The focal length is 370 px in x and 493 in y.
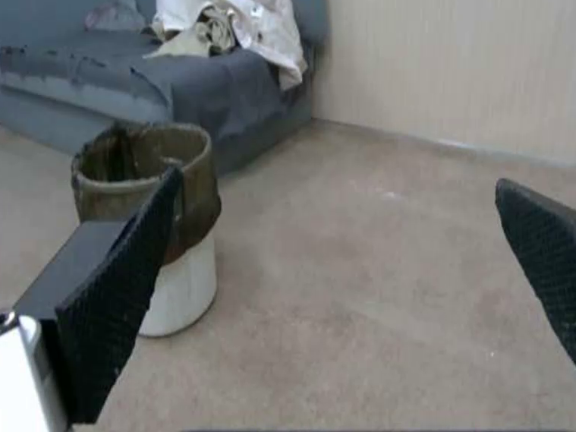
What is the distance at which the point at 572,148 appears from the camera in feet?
3.602

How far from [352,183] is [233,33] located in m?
0.559

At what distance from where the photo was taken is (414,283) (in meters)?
0.764

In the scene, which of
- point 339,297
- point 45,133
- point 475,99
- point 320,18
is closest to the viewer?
point 339,297

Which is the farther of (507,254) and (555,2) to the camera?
(555,2)

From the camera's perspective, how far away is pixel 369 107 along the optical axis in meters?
1.447

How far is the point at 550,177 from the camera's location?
1068 millimetres

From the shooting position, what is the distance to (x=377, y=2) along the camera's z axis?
131.1cm

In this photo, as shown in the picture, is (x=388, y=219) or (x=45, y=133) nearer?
(x=388, y=219)

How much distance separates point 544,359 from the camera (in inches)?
23.27

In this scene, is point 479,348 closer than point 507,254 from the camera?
Yes

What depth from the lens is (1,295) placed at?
2.676ft

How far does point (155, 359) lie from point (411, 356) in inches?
17.10

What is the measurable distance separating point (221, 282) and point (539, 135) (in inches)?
41.54

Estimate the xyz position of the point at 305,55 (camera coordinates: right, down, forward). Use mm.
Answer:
(69, -466, 1415)

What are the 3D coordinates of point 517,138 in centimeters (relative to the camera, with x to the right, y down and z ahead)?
(76.7, -19.3, 117.9)

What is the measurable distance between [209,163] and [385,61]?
920mm

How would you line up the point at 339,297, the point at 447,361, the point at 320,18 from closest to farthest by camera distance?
the point at 447,361 → the point at 339,297 → the point at 320,18

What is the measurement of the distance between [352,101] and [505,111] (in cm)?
56.1

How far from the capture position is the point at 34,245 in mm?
962

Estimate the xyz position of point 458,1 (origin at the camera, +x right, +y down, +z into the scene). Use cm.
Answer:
(56.1, -52.9, 116.0)

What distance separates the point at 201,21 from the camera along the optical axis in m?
1.331

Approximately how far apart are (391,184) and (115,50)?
40.36 inches
